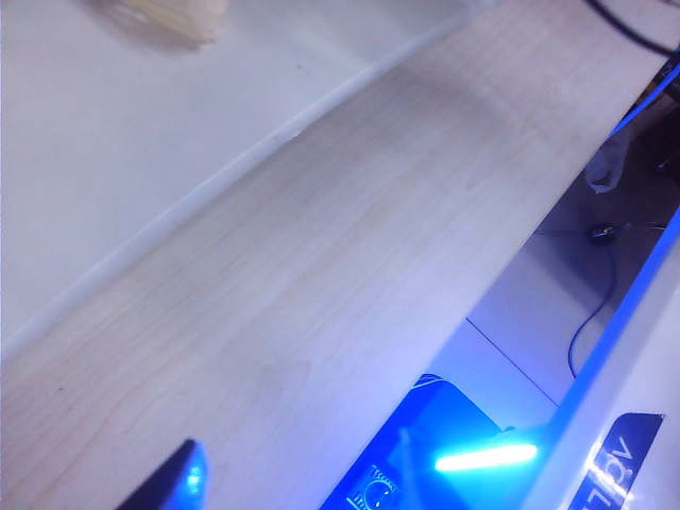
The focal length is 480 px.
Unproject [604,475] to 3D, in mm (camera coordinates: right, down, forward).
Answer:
(153, 132, 291)

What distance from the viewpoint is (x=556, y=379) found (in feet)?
3.84

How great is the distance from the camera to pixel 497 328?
117.8 centimetres

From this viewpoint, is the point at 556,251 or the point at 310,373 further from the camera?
the point at 556,251

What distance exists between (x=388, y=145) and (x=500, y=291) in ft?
3.13

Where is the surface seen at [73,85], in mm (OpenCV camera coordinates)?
(-135, -84, 237)

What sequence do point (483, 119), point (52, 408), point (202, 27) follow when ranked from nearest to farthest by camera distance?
point (52, 408)
point (202, 27)
point (483, 119)

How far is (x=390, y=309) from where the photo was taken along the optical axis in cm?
30.6

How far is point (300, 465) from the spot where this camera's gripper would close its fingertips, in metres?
0.18

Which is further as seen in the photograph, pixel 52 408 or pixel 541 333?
pixel 541 333

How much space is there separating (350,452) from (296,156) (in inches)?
7.40

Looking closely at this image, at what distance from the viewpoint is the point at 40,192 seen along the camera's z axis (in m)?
0.22

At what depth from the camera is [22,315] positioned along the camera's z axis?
0.654 feet

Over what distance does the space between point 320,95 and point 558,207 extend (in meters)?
1.24

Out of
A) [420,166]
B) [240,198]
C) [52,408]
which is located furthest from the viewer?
[420,166]

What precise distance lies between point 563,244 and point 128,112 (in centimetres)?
128.0

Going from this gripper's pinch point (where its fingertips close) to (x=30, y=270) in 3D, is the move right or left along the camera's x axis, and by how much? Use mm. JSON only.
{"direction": "left", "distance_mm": 126}

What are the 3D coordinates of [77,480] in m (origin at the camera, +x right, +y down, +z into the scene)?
(-0.131, 0.108, 0.233)

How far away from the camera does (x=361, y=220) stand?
32.2 cm

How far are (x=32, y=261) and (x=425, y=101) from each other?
0.920 ft

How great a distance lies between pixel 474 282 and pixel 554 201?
10.3cm

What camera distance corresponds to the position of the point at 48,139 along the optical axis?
22.5 centimetres

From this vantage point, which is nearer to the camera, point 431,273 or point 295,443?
point 295,443

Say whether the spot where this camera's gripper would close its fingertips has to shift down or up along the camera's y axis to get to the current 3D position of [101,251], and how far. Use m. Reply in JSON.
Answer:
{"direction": "up", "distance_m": 0.040}

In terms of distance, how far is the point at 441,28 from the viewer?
12.57 inches

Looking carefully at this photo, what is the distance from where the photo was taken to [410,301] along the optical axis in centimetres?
31.2

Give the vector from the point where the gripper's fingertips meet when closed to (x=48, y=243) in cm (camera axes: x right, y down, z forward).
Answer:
(-12.2, -4.3, 11.6)
